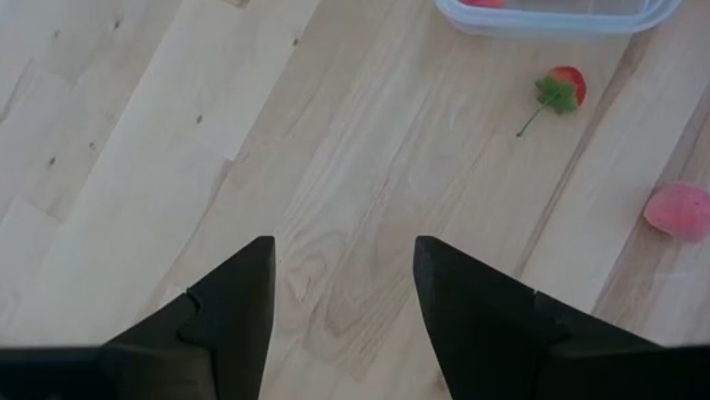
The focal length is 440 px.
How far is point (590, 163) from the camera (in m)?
0.259
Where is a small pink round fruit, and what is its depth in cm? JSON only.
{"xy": [682, 210], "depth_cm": 23.0}
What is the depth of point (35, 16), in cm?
33.7
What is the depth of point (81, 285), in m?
0.306
